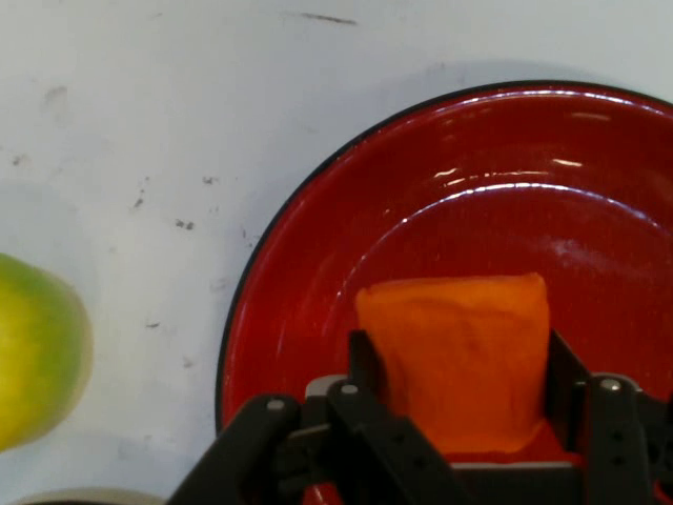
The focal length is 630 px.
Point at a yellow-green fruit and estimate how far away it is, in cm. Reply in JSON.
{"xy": [37, 352], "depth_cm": 24.0}
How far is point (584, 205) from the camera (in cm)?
27.9
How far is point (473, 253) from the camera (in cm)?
28.0
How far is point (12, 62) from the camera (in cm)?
33.5
